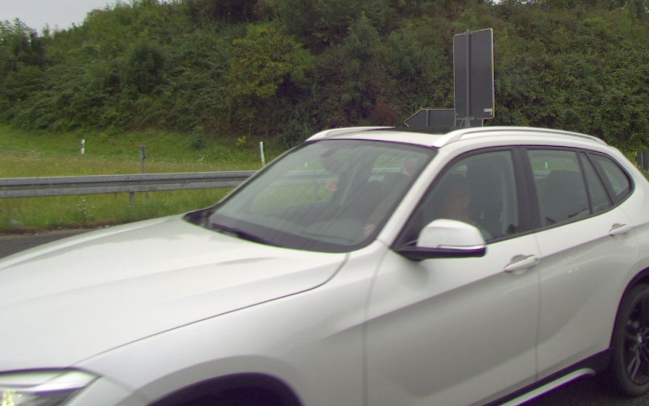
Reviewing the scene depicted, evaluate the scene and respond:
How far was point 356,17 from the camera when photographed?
37.7 meters

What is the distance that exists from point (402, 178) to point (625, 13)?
51858mm

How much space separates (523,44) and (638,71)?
7.85 m

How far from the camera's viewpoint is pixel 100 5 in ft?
187

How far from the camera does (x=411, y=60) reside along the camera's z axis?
111 ft

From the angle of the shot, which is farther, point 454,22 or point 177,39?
point 177,39

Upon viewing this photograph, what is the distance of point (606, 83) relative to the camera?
38.0m

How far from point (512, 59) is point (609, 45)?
12880 mm

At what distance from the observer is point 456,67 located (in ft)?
46.5

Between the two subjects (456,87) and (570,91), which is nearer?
(456,87)

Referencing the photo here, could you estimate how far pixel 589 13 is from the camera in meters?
49.2

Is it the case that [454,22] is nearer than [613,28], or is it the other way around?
[454,22]

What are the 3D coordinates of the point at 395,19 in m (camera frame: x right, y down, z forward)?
(5.03, -12.55, 40.70)

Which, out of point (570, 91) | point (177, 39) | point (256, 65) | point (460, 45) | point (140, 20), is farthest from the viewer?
point (140, 20)

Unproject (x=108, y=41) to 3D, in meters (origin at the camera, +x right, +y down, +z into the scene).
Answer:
(-15.77, -11.31, 42.79)

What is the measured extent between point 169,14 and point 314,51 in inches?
627

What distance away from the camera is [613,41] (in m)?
44.6

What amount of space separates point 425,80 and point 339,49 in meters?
5.70

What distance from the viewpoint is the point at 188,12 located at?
47.2 meters

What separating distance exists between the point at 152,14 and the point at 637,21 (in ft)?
137

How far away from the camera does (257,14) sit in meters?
44.3

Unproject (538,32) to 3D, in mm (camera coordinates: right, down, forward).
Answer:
(16072, -12245, 42343)

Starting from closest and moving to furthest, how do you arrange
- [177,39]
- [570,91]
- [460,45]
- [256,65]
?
[460,45]
[256,65]
[570,91]
[177,39]
